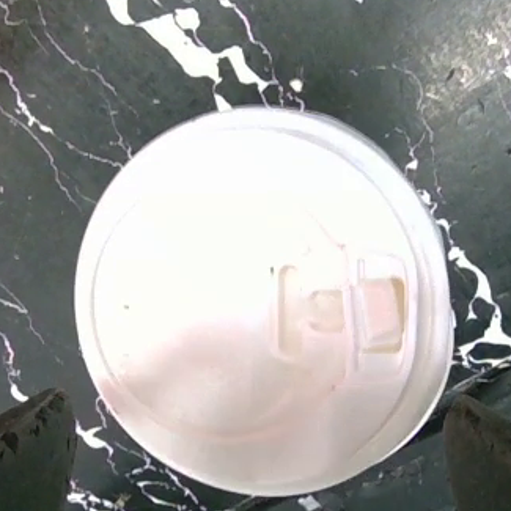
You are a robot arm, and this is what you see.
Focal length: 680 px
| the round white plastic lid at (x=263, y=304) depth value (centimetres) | 14.7 |
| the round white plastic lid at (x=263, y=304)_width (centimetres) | 8.3 |
